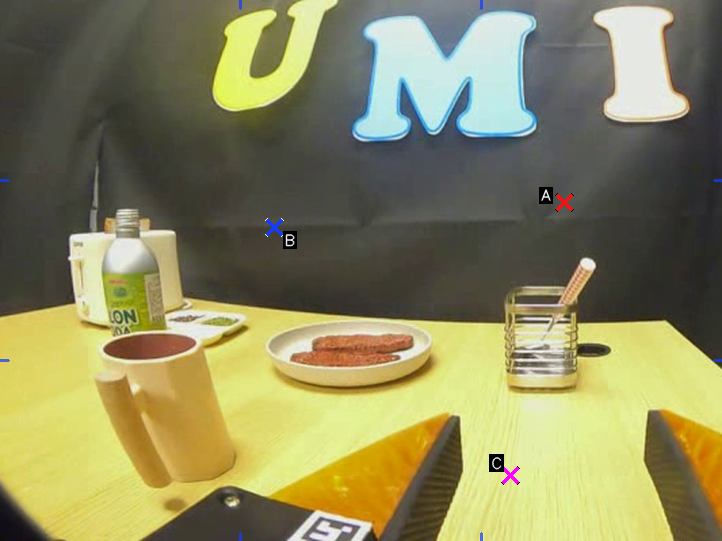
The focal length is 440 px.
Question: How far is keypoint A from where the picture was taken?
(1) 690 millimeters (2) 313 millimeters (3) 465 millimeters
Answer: 1

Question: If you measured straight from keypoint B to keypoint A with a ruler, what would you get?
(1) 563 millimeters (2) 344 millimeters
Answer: 1

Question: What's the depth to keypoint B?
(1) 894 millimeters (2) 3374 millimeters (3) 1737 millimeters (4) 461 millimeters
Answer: 1

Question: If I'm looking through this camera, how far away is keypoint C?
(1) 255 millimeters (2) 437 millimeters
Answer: 1

